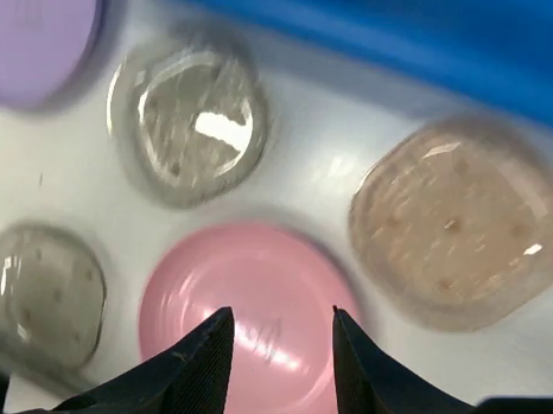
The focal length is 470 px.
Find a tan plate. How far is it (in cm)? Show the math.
Position in the image: (464, 228)
Edges: (382, 289), (542, 160)
Apparent size = sqrt((542 - 382)^2 + (289 - 160)^2) = 206 px
Actual size: about 14.4 cm
Depth = focal length * actual size / apparent size = 470 * 14.4 / 206 = 32.9 cm
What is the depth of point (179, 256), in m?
0.408
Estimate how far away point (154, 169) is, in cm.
40.7
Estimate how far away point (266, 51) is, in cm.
36.4
